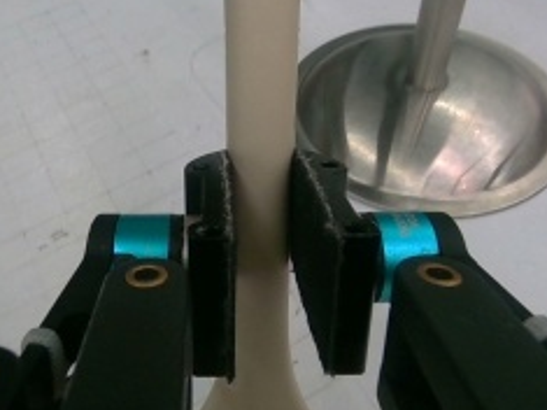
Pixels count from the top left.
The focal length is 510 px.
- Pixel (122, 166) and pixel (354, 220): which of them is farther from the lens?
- pixel (122, 166)
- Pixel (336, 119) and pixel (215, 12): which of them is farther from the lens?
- pixel (215, 12)
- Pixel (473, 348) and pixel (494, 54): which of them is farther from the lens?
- pixel (494, 54)
